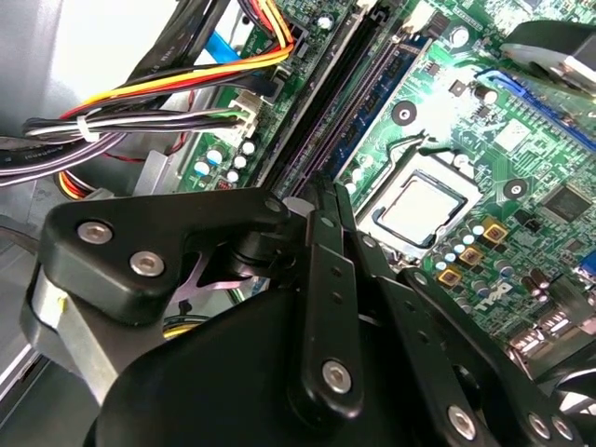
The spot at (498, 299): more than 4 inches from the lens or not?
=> yes
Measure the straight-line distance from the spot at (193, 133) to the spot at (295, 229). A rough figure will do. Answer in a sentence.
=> They're about 4 inches apart.
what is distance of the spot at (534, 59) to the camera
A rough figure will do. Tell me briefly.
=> Roughly 5 inches.
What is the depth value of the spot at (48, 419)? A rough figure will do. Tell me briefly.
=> Roughly 8 inches from the viewpoint.
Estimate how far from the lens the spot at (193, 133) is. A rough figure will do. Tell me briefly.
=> 8 inches.
